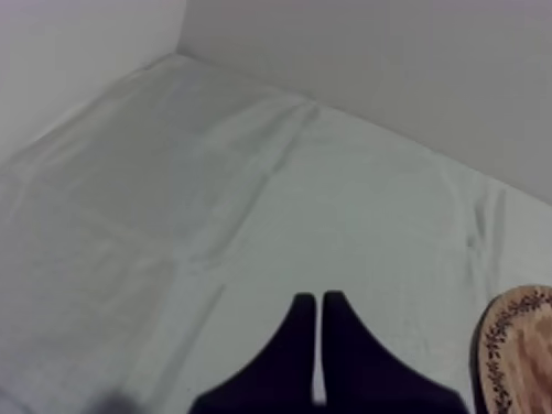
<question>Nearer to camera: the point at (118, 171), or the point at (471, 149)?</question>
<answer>the point at (118, 171)</answer>
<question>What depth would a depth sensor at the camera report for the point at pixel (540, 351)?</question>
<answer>33.0 cm</answer>
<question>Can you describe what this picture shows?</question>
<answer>A dark two-fingered gripper reaches over a wrinkled pale sheet with plain walls behind it, and part of a round patterned brown object shows at the right.</answer>
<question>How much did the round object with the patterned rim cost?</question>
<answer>I can't tell its price from a photo.</answer>
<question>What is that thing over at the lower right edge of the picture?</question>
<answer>It's a round, tan-brown object with a dark leafy pattern around its rim, only partly in view.</answer>
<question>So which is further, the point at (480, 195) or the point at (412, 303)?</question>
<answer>the point at (480, 195)</answer>
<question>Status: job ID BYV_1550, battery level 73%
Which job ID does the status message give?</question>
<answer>BYV_1550</answer>
